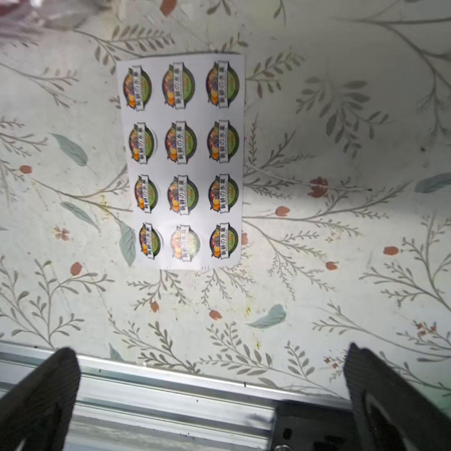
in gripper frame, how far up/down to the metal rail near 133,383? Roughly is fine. The gripper's vertical error to the metal rail near 133,383, expressed in its own frame, is 13 centimetres down.
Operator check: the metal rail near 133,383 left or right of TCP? The side of the gripper that the metal rail near 133,383 is on is the left.
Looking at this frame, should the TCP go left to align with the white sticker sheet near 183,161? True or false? True
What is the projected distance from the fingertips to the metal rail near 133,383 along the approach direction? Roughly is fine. The approach depth from the fingertips to the metal rail near 133,383 is about 8 centimetres.
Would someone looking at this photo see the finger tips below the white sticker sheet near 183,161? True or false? True.
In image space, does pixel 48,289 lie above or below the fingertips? Pixel 48,289 appears above the fingertips in the photo.
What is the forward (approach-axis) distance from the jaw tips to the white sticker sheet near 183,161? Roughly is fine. The axial distance from the jaws to the white sticker sheet near 183,161 is 10 centimetres.
